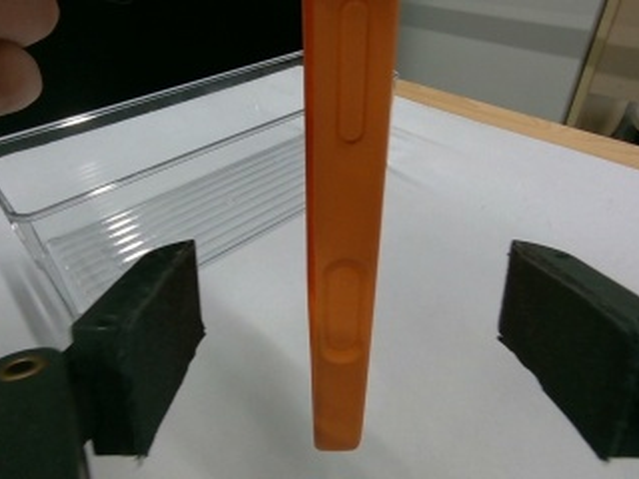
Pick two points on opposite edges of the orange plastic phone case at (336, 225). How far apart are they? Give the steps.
Real size ≈ 1.2 cm
Edges: (308, 225), (380, 225)
Size in pixels = 380 - 308 = 72 px
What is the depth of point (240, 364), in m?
0.209
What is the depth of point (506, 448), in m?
0.173
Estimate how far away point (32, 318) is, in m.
0.240
